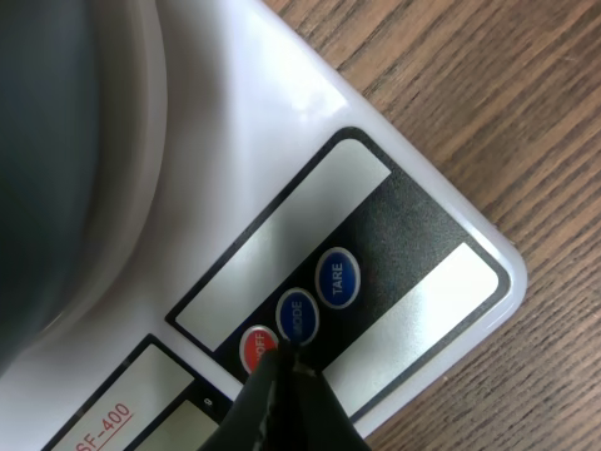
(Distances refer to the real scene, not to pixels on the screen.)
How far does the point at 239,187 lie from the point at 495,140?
6.7cm

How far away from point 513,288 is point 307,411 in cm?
6.2

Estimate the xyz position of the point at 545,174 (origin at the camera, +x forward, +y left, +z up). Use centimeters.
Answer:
(10.6, -6.4, 1.3)

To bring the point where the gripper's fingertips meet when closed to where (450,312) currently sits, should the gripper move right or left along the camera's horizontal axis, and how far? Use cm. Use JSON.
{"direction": "right", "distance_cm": 3.9}

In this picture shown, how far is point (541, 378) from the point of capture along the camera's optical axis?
114 millimetres

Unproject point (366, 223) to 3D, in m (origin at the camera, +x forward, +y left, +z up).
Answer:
(0.096, -0.015, 0.000)

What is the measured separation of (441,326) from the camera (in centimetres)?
10.1

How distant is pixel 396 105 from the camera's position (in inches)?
4.29

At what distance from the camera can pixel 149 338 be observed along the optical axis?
0.106m

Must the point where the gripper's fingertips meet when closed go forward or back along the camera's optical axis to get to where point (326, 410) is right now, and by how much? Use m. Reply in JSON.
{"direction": "back", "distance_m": 0.030}

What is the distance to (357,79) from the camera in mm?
110

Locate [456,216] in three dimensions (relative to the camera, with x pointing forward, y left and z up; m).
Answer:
(0.094, -0.036, 0.002)

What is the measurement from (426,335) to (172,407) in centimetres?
7.1

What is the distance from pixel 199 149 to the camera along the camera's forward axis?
0.313 feet

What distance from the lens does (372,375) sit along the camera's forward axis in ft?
0.344

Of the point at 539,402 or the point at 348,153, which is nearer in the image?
the point at 348,153

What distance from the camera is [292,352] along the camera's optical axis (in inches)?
4.10

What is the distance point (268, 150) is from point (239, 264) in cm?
2.9

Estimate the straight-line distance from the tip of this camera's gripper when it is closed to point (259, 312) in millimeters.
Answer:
16

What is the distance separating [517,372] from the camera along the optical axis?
11.4 centimetres

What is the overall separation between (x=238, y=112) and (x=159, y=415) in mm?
84

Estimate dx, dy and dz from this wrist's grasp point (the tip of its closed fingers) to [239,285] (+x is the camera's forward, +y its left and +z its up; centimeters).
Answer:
(0.6, 1.2, 1.9)

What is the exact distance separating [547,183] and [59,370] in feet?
0.460

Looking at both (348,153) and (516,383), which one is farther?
(516,383)
